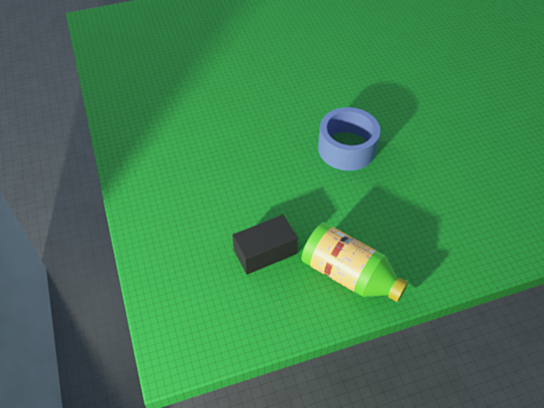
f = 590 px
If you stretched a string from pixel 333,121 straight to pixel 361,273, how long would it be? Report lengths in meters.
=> 0.31 meters
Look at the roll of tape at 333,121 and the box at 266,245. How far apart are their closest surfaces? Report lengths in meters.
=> 0.15 meters
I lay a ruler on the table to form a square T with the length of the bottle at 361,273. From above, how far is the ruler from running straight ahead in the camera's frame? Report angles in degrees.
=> 35°
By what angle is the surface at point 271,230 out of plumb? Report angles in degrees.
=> 90°
